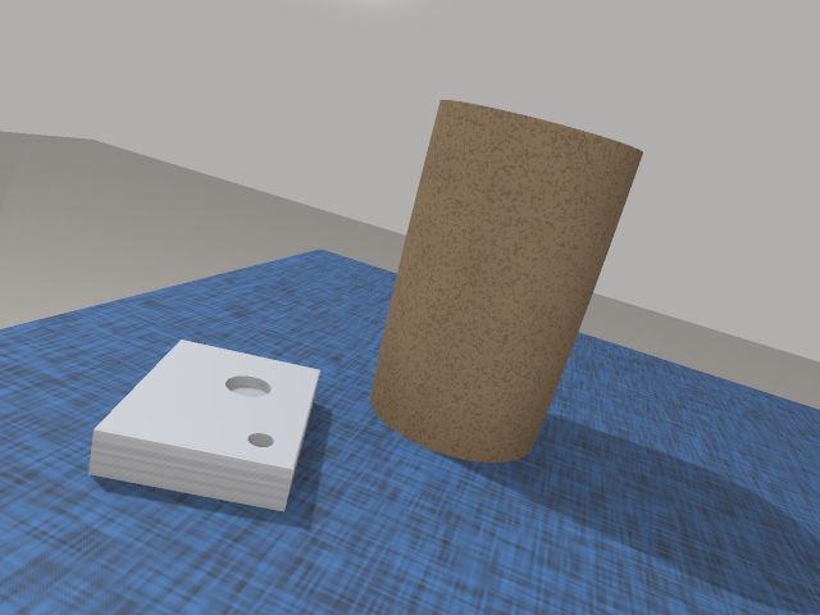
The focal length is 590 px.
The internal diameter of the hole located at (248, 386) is 18 millimeters.
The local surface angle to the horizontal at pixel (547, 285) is 89°.
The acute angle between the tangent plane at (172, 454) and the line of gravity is 0°.
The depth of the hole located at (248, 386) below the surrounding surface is 4 millimeters.
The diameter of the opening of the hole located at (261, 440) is 9 millimeters.
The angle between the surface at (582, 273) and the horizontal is 89°.
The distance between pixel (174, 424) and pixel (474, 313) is 119 millimeters.
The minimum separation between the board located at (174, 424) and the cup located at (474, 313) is 28 millimeters.
